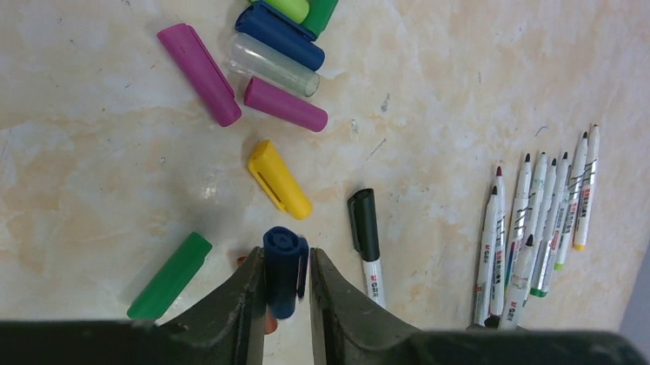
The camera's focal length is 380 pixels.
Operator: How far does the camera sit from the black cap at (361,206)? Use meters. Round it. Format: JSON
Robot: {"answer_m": 0.20}
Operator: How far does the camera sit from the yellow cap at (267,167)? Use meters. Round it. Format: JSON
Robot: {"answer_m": 0.16}
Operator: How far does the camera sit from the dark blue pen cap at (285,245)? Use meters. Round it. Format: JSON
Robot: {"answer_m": 0.13}
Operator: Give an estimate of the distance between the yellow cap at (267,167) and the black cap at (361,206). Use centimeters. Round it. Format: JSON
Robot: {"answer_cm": 6}
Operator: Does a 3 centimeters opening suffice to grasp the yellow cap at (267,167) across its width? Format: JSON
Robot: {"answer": true}
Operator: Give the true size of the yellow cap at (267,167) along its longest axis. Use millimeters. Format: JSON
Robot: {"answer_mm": 41}
